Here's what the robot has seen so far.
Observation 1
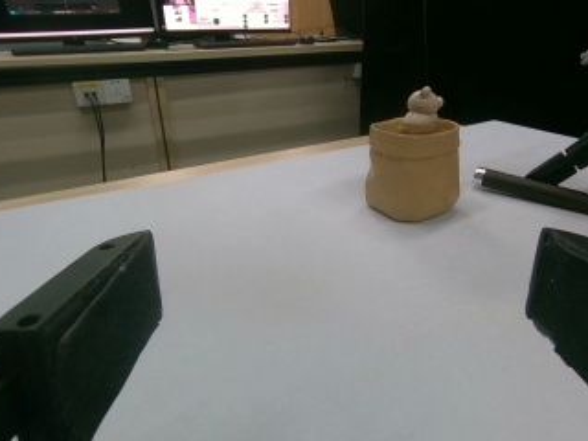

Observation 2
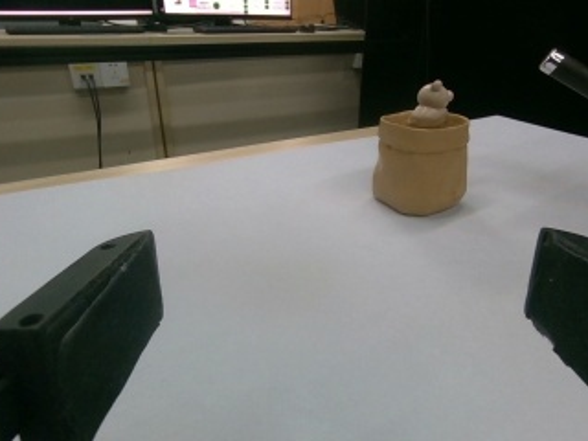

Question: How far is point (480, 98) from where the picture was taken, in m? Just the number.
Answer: 1.265

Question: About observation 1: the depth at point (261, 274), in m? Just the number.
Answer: 0.280

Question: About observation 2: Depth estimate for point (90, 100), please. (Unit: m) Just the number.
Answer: 1.312

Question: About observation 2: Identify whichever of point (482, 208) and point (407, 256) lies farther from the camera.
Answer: point (482, 208)

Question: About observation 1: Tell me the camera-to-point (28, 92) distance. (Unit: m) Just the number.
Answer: 1.223

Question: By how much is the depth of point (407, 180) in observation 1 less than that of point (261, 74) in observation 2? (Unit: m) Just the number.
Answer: 1.203

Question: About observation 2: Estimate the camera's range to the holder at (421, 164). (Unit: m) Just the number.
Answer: 0.321

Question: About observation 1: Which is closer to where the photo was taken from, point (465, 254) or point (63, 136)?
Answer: point (465, 254)

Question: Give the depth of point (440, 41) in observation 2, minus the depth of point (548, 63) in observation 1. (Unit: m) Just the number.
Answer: 0.366

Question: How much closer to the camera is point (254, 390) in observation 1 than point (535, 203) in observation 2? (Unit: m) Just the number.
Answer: 0.180

